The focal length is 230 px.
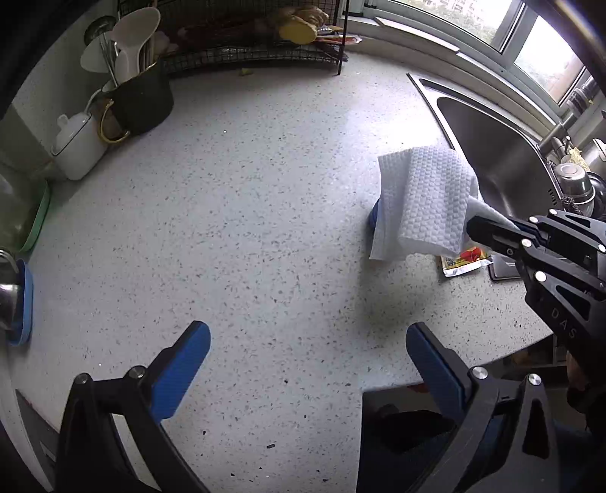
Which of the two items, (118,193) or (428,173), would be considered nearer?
(428,173)

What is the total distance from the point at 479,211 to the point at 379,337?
0.115 metres

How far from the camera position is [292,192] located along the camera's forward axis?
0.650 ft

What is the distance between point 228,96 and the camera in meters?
0.243

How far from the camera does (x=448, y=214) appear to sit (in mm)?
115

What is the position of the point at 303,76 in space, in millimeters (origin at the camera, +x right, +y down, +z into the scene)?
(-5, -267, 270)

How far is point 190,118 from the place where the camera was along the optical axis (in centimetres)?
22.6

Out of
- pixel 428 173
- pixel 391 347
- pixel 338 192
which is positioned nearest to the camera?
pixel 428 173

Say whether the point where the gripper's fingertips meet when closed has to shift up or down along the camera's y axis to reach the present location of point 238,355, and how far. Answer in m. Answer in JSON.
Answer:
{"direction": "down", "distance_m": 0.038}

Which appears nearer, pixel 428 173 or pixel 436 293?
pixel 428 173

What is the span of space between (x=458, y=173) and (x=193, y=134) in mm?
262

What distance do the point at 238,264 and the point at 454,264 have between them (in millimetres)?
191

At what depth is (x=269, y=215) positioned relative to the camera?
7.44 inches

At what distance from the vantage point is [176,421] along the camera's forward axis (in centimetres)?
12.7

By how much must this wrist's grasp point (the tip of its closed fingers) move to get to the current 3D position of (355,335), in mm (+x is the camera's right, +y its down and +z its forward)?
(37, 25, 33)

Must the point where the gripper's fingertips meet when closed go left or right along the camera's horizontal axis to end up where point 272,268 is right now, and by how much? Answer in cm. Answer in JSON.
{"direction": "left", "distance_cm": 2.6}

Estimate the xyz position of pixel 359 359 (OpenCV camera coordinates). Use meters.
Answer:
(0.039, 0.078, 0.157)

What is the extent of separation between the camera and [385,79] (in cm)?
29.2

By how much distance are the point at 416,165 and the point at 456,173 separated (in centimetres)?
2.8

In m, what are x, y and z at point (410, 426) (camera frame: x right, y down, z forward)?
(0.085, 0.141, 0.137)

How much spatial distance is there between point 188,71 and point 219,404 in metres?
0.473

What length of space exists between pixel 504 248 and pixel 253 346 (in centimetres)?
18.0

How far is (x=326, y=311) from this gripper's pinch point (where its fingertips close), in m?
0.040

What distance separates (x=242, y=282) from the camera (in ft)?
0.556

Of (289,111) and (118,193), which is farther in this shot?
(289,111)

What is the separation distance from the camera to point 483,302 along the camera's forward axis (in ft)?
0.583

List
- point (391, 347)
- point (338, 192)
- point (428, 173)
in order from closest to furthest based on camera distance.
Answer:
point (428, 173) < point (391, 347) < point (338, 192)
